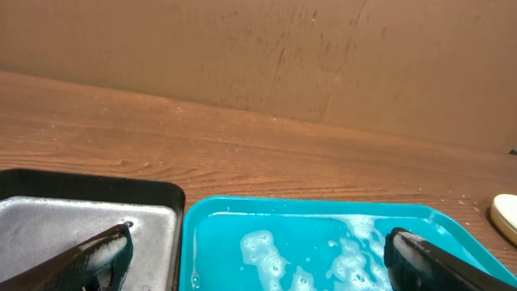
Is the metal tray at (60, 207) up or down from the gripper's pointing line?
down
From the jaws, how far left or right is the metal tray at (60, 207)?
20.6 cm to the left
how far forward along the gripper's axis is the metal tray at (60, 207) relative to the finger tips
14.3 cm
